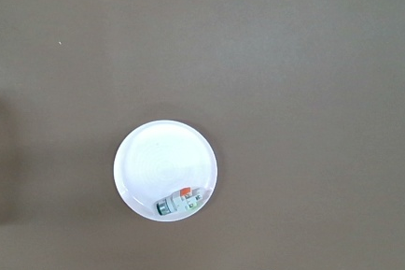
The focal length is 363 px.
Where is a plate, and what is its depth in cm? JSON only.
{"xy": [163, 161], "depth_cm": 65.5}
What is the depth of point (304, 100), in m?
0.63
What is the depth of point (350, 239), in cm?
66.7
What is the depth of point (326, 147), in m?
0.64
